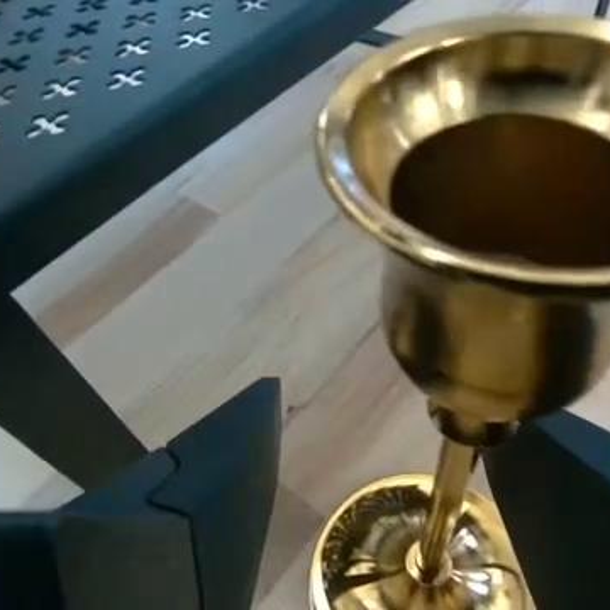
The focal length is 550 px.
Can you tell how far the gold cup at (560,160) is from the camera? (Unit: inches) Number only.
2.7
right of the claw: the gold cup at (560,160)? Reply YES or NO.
YES
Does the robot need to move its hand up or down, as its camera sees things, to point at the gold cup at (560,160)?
up
